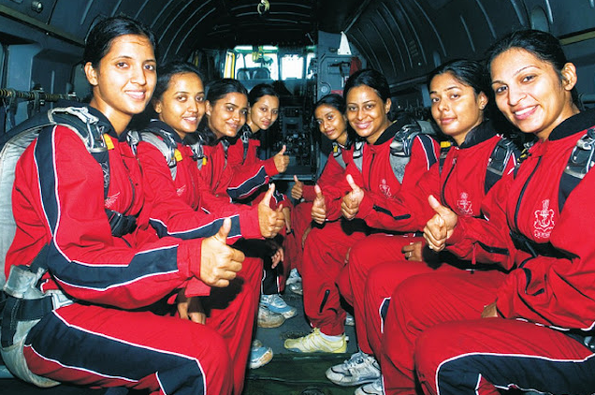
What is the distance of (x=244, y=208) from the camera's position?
9.42 ft

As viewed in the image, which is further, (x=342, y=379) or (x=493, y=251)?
(x=342, y=379)

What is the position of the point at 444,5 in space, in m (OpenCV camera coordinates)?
(1.76, -2.30, 4.87)

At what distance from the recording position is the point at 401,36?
6.42 meters

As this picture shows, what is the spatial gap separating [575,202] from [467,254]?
712 millimetres

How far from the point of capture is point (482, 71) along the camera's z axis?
2.64 metres

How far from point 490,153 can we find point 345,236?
4.67 ft

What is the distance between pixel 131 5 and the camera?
4.63 meters

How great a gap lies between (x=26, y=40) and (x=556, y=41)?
3381 mm

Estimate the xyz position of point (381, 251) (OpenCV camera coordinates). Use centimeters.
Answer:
(57, 37, 284)

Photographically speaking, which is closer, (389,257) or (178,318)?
(178,318)

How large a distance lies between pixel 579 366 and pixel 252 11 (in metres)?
7.13

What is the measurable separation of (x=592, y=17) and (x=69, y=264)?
3.32 m

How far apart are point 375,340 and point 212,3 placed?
20.1 ft

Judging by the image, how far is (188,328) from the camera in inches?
62.5

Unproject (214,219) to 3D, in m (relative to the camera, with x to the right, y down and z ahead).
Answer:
(-0.44, 0.12, 2.21)

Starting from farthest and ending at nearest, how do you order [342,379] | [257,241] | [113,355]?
[257,241], [342,379], [113,355]

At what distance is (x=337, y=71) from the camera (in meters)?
5.72

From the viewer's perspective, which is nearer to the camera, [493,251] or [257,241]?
[493,251]

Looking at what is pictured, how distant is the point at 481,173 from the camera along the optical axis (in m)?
2.41

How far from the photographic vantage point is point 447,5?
4827 millimetres

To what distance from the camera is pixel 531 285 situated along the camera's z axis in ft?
5.22

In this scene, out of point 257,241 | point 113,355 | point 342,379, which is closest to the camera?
point 113,355
